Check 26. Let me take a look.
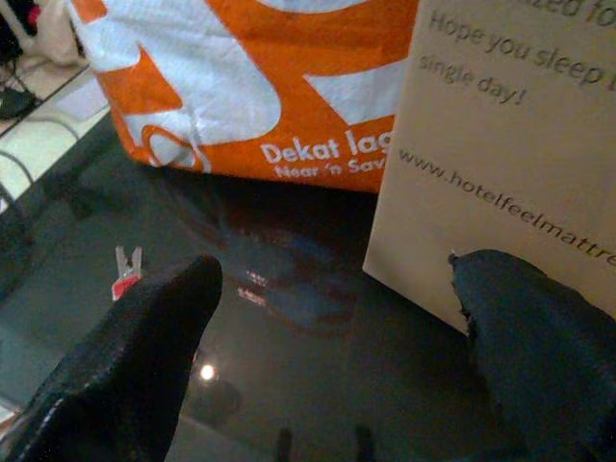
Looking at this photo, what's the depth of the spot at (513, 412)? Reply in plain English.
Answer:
Relative to the camera, the spot at (513, 412) sits at a depth of 3.0 inches.
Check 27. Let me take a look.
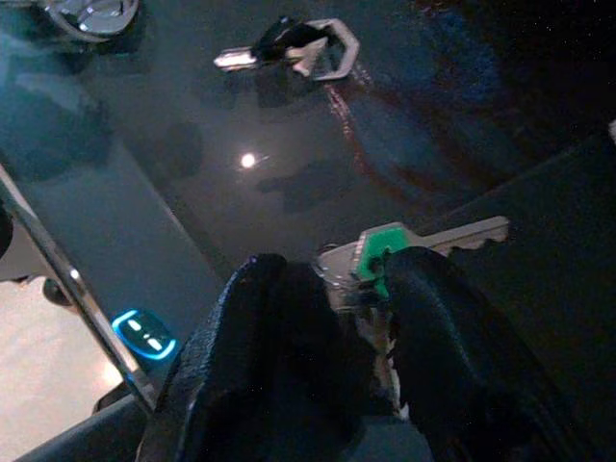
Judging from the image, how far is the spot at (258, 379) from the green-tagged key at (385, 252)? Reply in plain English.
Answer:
Measured point to point, the spot at (258, 379) and the green-tagged key at (385, 252) are 1.9 inches apart.
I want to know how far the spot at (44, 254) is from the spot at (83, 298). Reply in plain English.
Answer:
The real-world distance between the spot at (44, 254) and the spot at (83, 298) is approximately 0.7 inches.
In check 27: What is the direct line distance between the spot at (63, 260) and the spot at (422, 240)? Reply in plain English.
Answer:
The distance of the spot at (63, 260) from the spot at (422, 240) is about 3.8 inches.
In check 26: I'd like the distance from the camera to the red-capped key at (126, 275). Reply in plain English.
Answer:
Seen from the camera, the red-capped key at (126, 275) lies at a depth of 10.9 inches.
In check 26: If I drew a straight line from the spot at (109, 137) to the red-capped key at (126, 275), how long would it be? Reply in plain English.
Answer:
Between the spot at (109, 137) and the red-capped key at (126, 275), the distance is 6.5 inches.
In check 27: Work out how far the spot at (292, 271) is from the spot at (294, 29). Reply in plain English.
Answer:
A straight line from the spot at (292, 271) to the spot at (294, 29) would be 2.9 inches long.
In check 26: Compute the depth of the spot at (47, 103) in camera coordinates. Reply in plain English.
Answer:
The range from the camera to the spot at (47, 103) is 15.9 inches.
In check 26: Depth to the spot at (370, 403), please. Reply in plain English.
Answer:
The camera depth at the spot at (370, 403) is 8.9 inches.
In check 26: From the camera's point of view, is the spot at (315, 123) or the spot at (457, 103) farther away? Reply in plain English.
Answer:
Between the spot at (457, 103) and the spot at (315, 123), the one lying at greater depth is the spot at (315, 123).
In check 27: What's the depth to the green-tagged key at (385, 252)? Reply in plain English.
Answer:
Measured from the camera, the green-tagged key at (385, 252) is 3.9 inches away.
